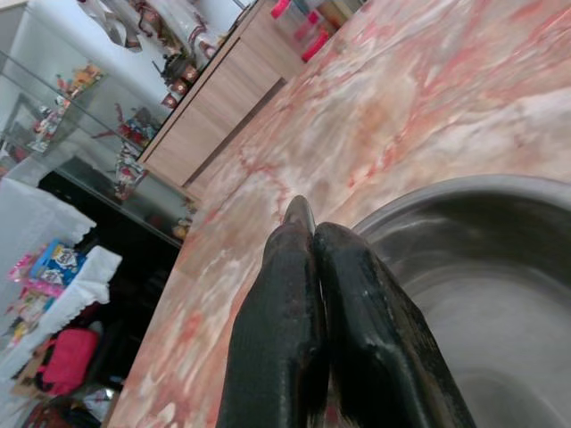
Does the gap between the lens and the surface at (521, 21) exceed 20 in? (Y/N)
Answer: N
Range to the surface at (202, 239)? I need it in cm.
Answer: 64.1 cm
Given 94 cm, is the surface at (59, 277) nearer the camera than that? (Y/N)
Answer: N
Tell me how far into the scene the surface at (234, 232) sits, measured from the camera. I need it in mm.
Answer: 529 mm
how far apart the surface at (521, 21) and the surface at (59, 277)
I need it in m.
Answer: 1.942 m
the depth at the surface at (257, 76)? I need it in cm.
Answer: 100.5 cm
